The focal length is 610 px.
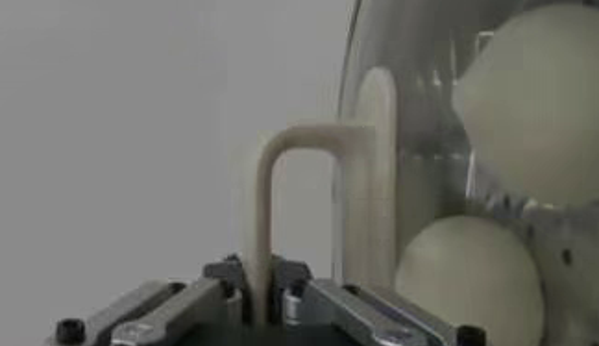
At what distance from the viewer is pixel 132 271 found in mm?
490

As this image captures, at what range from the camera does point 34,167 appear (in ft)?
1.55

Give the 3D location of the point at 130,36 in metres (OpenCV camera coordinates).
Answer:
(-0.140, -0.113, 0.484)

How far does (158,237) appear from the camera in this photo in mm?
493

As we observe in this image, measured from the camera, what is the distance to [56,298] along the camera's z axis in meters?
0.48

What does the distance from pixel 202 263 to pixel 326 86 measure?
18.0cm

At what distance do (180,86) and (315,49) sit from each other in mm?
117

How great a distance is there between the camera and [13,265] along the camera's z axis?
0.47 metres

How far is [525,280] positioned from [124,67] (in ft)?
1.13

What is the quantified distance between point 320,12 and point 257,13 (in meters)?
0.05

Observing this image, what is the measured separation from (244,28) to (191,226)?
0.17m

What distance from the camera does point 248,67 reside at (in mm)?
501

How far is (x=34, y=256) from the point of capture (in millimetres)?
476

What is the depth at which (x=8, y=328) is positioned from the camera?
18.67 inches

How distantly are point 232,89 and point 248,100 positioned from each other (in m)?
0.02

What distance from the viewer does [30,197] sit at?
47.4cm

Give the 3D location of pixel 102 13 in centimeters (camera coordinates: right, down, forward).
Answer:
(-16.3, -13.1, 47.9)

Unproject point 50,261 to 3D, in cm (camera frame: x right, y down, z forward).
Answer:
(-20.1, 7.2, 47.8)
